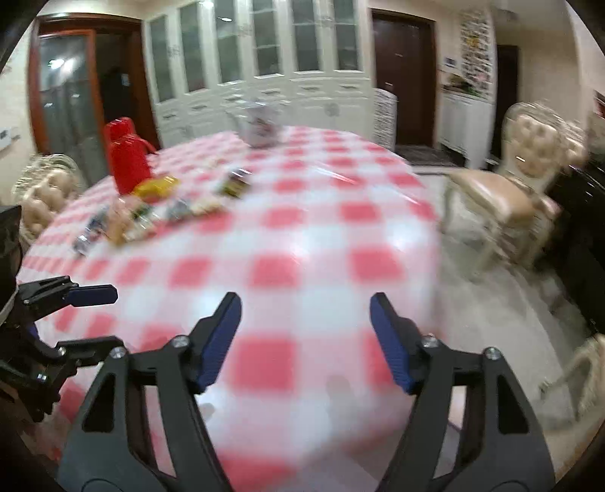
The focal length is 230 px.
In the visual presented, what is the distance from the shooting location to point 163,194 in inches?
17.93

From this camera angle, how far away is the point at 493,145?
7.248ft

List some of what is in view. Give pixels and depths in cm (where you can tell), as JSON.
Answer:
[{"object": "yellow packet", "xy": [155, 187], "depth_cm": 44.8}, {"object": "red flask", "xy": [126, 159], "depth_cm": 49.8}, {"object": "dark packet", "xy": [236, 181], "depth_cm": 43.9}, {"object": "table", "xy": [310, 226], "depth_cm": 31.8}, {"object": "cushioned chair", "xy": [507, 189]}, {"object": "clear container", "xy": [261, 125]}]

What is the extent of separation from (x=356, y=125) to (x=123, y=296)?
2.391m

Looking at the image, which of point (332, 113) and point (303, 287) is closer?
point (303, 287)

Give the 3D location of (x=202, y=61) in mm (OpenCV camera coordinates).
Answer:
(-1043, -1747, 1667)

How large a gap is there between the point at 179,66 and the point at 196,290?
259.5 cm

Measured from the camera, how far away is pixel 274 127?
65.9 centimetres

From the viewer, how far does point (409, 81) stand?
8.366 feet

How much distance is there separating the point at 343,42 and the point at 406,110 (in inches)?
63.68

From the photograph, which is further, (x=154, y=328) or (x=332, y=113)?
(x=332, y=113)

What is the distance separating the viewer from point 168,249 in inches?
12.11

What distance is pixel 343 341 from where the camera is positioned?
0.180m

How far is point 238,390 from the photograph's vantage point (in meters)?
0.149

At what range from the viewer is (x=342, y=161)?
1.689 ft

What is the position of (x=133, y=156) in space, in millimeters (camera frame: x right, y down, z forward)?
(-507, -231, 513)

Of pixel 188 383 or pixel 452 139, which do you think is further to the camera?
pixel 452 139

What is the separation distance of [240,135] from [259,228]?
0.497 meters
